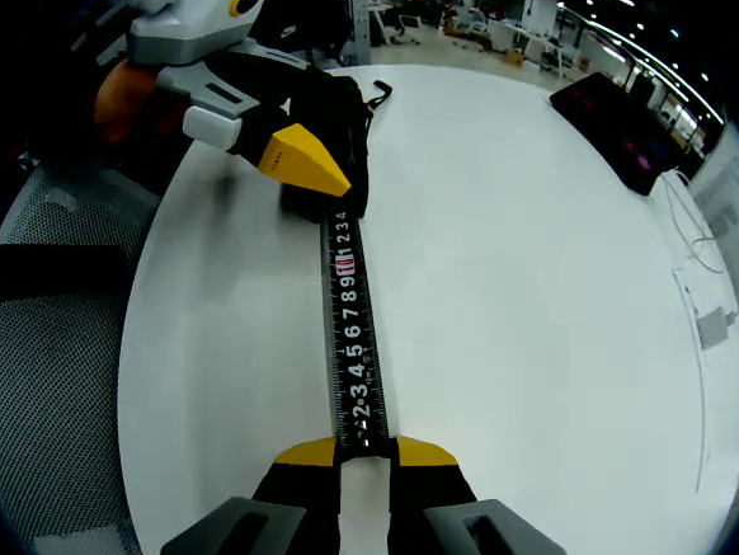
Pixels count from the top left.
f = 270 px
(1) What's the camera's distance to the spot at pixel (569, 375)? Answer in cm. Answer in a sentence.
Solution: The z-distance from the camera to the spot at pixel (569, 375) is 12.8 cm.
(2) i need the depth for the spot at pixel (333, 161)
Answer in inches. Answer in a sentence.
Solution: The estimated depth of the spot at pixel (333, 161) from the camera is 5.5 in.
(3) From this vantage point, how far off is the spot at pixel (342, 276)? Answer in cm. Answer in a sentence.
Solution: The range from the camera to the spot at pixel (342, 276) is 13.8 cm.
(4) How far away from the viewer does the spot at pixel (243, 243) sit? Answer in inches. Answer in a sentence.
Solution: The camera is separated from the spot at pixel (243, 243) by 7.2 in.
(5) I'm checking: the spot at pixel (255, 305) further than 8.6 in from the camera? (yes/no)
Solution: No
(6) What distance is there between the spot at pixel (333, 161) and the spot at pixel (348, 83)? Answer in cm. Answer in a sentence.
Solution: The 3D distance between the spot at pixel (333, 161) and the spot at pixel (348, 83) comes to 6.9 cm.
